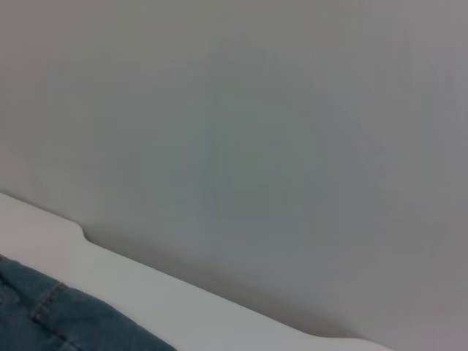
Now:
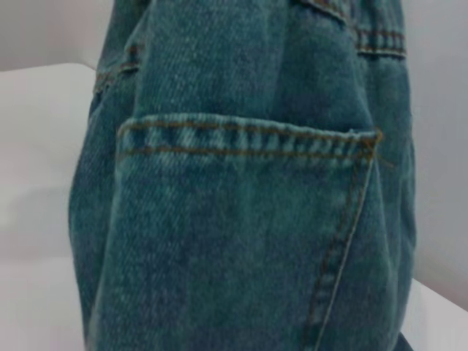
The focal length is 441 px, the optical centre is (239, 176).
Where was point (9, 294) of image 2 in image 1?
out of view
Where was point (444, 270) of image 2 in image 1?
[237, 284]
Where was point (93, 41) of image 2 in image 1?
out of view
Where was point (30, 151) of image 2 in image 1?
out of view
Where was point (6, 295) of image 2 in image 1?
out of view
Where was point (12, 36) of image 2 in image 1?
out of view
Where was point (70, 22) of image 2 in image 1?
out of view
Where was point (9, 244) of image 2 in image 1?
out of view
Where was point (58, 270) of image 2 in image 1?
out of view
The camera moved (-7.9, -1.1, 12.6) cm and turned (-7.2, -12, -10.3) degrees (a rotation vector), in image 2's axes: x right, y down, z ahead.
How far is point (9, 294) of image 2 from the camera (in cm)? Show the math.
Same point in image 1: out of view, so can't triangulate
Depth by eye ~ 29.9 cm
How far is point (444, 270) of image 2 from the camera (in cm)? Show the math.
Same point in image 1: (237, 284)
Lens distortion: small
Corrected for the turn = (237, 284) rotated by (7.2, 12, 10.3) degrees = (315, 234)
Shift in x = 315 - 444 = -129 px
Pixels from centre = 315 - 239 = 76 px
Depth = (focal length * move right - pixels from centre * move ahead) / shift = (441 * (-7.9) - 76 * 12.6) / (-129) = (-3483.9 - 957.6) / (-129) = -4441.5 / (-129) = 34.4 cm
